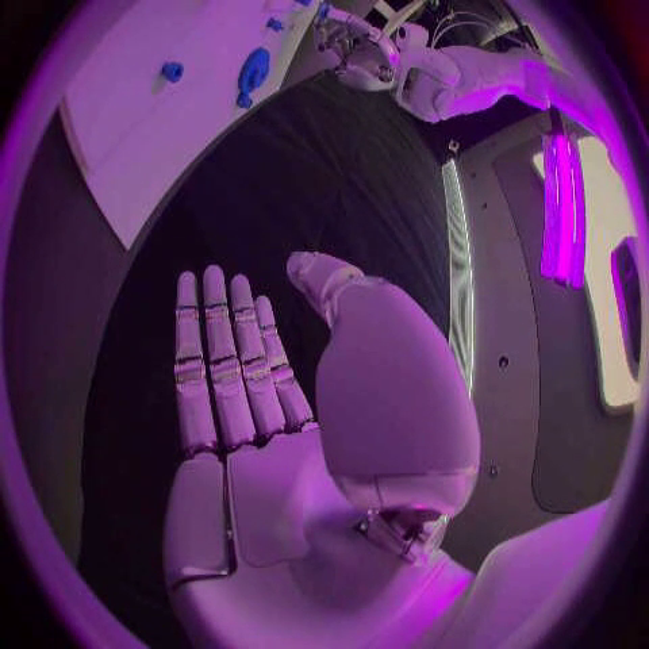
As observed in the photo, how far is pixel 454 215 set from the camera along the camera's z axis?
1793 millimetres

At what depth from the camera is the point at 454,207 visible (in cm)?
179.5

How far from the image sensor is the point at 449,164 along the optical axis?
6.168 feet

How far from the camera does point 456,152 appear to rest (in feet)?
5.578

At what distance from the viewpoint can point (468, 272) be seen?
61.94 inches

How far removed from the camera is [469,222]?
1.606 m

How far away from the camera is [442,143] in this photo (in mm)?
1720
